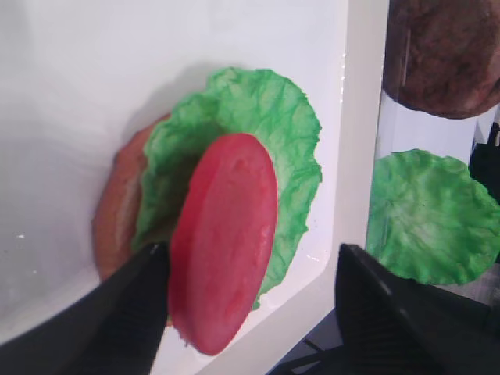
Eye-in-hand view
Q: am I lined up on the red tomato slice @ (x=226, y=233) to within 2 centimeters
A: Yep
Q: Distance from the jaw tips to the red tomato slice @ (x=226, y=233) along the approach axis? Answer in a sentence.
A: Ignoring sideways offset, the red tomato slice @ (x=226, y=233) is ahead of the fingertips along the tool axis by 13 millimeters.
